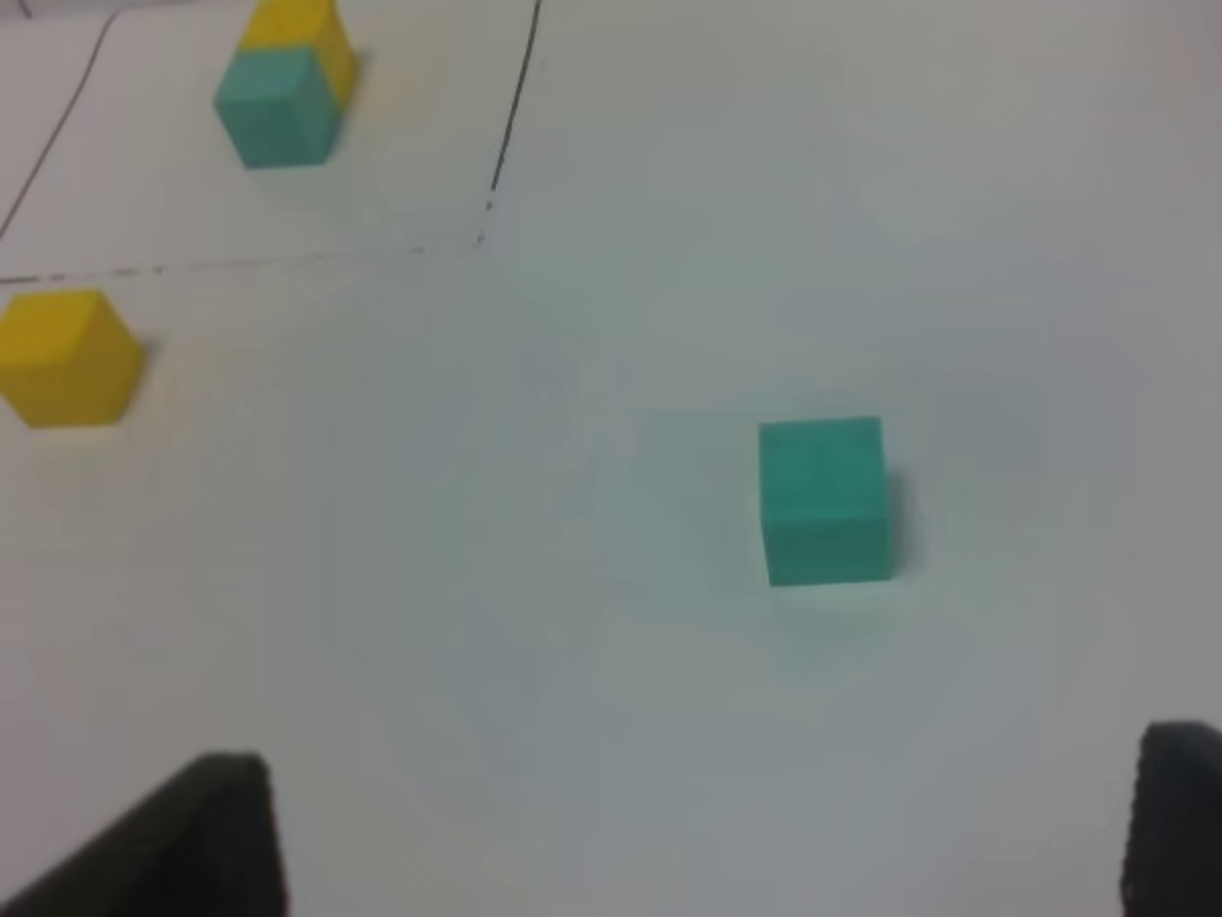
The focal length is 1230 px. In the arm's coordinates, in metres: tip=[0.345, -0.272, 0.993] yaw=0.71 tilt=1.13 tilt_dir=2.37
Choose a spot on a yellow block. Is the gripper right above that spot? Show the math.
Yellow block: at (69, 355)
Where the gripper would land: below the picture
Offset right in the picture ~ -0.256 m
Offset up in the picture ~ 0.308 m
Picture right, in the arm's axes = (cos(yaw), sin(yaw)) = (cos(0.71), sin(0.71)) = (0.758, 0.652)
Picture up, in the arm's axes = (-sin(yaw), cos(yaw)) = (-0.652, 0.758)
Move = offset right * picture right + offset up * picture up = -0.256 * (0.758, 0.652) + 0.308 * (-0.652, 0.758) = (-0.395, 0.067) m
Target = tip + move = (0.345, -0.272) + (-0.395, 0.067) = (-0.050, -0.205) m
Length of the move = sqrt((-0.395)**2 + 0.067**2) = 0.401 m
Lined up (within 0.02 m)? 0.401 >= 0.02, so no
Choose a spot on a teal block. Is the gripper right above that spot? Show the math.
Teal block: at (824, 490)
Where the gripper would land: below the picture
Offset right in the picture ~ 0.027 m
Offset up in the picture ~ 0.202 m
Picture right, in the arm's axes = (cos(yaw), sin(yaw)) = (cos(0.71), sin(0.71)) = (0.758, 0.652)
Picture up, in the arm's axes = (-sin(yaw), cos(yaw)) = (-0.652, 0.758)
Move = offset right * picture right + offset up * picture up = 0.027 * (0.758, 0.652) + 0.202 * (-0.652, 0.758) = (-0.111, 0.171) m
Target = tip + move = (0.345, -0.272) + (-0.111, 0.171) = (0.234, -0.101) m
Length of the move = sqrt((-0.111)**2 + 0.171**2) = 0.204 m
Lined up (within 0.02 m)? 0.204 >= 0.02, so no
